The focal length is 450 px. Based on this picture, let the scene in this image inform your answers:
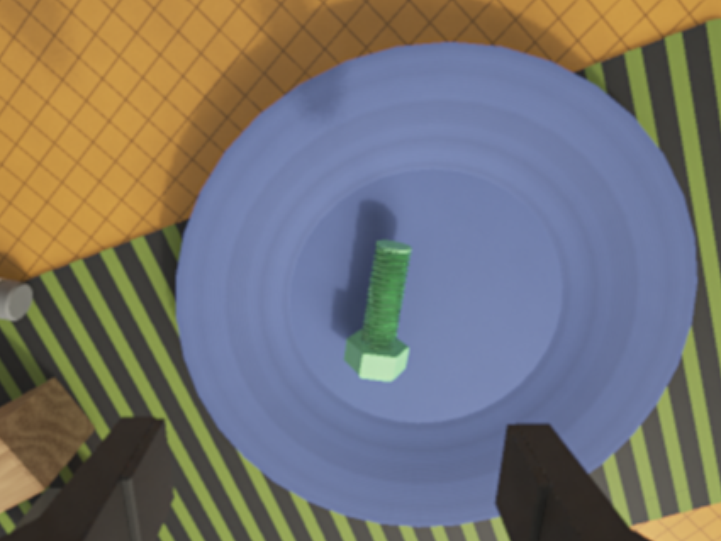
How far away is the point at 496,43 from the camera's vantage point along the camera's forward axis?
189 mm

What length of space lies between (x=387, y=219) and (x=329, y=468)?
12.8 cm

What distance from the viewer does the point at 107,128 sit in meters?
0.19

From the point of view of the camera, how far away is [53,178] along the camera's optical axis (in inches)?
7.84

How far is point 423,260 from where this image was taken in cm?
21.0

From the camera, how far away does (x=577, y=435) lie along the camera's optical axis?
8.90 inches

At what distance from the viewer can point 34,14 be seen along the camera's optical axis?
0.586ft

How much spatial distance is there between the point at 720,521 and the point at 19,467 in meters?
0.36

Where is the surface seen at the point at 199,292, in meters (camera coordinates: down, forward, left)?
(0.010, 0.195, 0.071)

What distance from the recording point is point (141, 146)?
19.6cm

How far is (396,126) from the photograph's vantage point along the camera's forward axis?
0.607 ft

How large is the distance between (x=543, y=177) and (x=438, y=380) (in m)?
0.11

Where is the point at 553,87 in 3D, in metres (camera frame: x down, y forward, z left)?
(-0.070, 0.174, -0.073)

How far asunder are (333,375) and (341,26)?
0.16m
